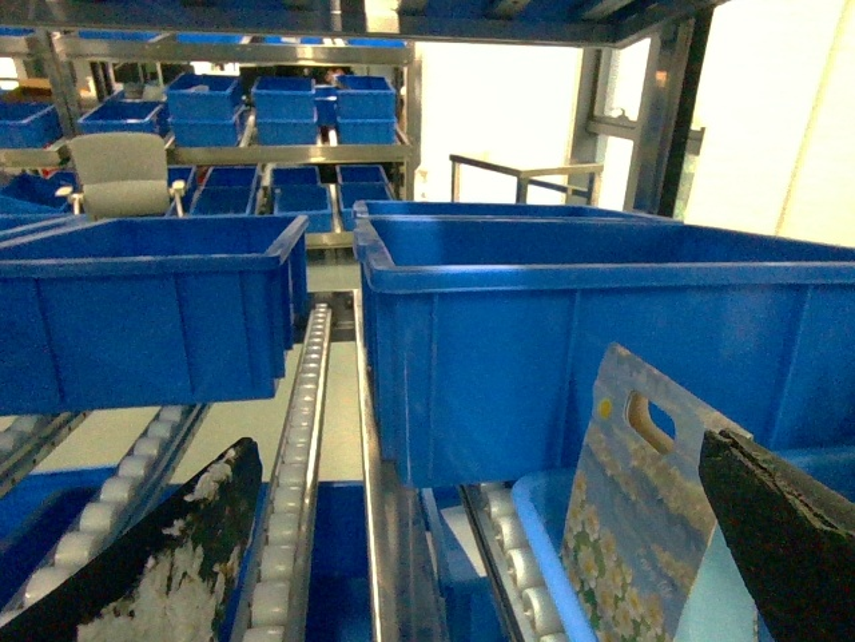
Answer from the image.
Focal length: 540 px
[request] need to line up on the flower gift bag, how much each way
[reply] right by 9.2 cm / down by 15.5 cm
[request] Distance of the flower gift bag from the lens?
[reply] 25.8 cm
